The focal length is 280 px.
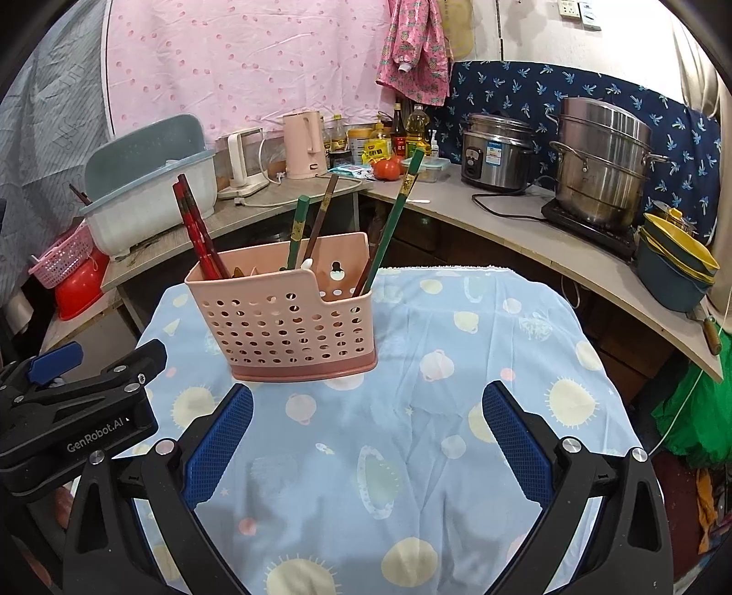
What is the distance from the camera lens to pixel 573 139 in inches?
17.91

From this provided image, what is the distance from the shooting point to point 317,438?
0.260 meters

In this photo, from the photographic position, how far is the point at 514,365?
1.002ft

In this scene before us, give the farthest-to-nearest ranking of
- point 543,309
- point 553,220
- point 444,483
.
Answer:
1. point 553,220
2. point 543,309
3. point 444,483

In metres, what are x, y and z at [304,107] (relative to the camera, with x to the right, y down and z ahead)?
(-0.243, -0.772, 0.877)

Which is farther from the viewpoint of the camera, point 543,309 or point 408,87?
point 408,87

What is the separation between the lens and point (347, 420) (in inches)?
10.85

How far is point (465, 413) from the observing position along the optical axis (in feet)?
0.880

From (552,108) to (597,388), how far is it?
992 mm

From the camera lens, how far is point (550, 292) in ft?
1.260

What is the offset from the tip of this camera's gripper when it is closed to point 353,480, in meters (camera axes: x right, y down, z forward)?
(-0.014, 0.121, 0.095)

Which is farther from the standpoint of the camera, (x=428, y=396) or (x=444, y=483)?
(x=428, y=396)

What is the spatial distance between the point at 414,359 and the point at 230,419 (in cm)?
27.2

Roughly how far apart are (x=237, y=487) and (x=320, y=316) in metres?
0.193

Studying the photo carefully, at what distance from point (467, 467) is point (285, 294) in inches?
9.18

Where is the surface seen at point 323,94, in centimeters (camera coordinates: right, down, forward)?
(-17.9, -85.1, 89.1)

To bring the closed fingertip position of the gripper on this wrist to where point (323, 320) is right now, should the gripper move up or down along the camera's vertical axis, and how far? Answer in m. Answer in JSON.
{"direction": "up", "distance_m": 0.024}

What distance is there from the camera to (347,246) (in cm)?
29.0

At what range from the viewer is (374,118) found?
1076mm

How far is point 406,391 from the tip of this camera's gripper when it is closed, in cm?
18.2

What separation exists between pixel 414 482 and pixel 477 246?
61.3 centimetres

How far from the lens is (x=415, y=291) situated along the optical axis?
1.353ft

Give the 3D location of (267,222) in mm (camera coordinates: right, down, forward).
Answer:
(-303, -260, 797)

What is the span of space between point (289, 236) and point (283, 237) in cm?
2.2

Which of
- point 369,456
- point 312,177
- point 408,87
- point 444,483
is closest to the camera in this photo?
point 444,483

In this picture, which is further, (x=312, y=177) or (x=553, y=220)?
(x=312, y=177)

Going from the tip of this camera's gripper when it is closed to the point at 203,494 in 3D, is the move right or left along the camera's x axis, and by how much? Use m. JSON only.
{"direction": "left", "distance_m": 0.049}
